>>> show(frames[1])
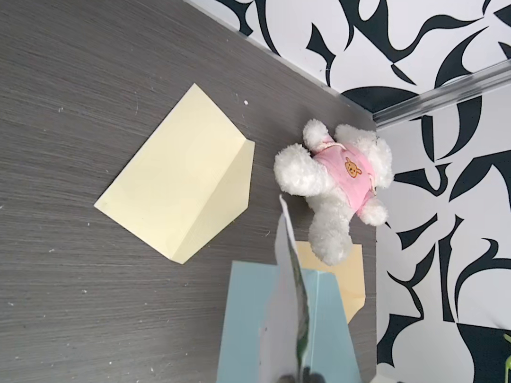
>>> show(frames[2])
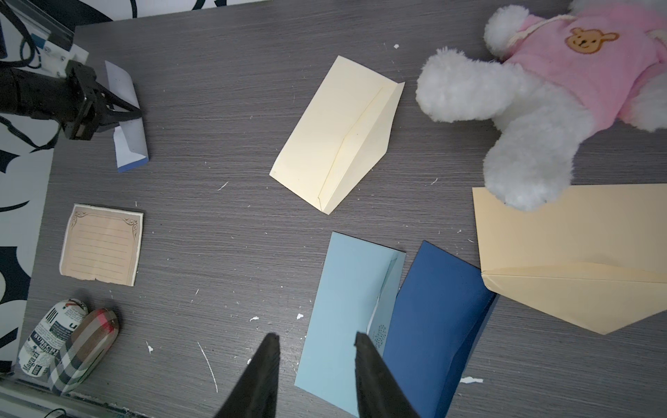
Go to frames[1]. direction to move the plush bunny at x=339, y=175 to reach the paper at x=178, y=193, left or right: left
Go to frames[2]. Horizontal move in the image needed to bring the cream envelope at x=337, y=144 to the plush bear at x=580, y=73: right.
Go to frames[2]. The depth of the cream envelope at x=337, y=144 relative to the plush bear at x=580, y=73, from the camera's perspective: farther.
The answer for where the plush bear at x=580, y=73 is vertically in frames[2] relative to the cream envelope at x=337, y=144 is up.
